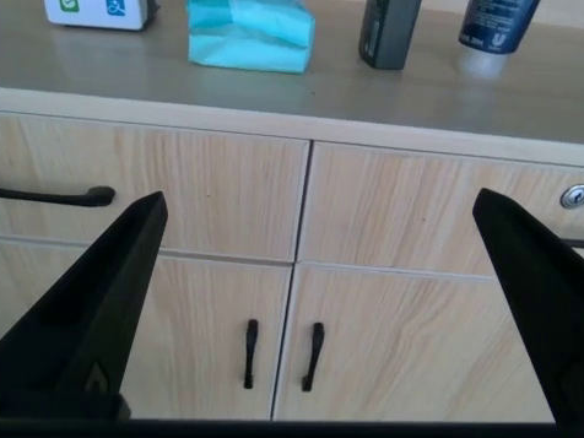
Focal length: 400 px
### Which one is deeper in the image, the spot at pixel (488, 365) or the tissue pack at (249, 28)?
The spot at pixel (488, 365)

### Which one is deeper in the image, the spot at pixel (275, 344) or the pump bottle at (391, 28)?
The spot at pixel (275, 344)

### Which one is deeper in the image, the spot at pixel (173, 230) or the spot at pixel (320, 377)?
The spot at pixel (320, 377)

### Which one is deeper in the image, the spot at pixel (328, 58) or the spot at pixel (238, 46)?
The spot at pixel (328, 58)

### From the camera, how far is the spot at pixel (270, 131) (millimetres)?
Around 310 mm

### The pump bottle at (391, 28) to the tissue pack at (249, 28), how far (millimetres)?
Around 139 mm

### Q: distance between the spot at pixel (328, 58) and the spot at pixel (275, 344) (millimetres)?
Around 328 mm

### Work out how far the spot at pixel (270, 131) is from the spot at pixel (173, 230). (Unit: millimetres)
Around 137 mm

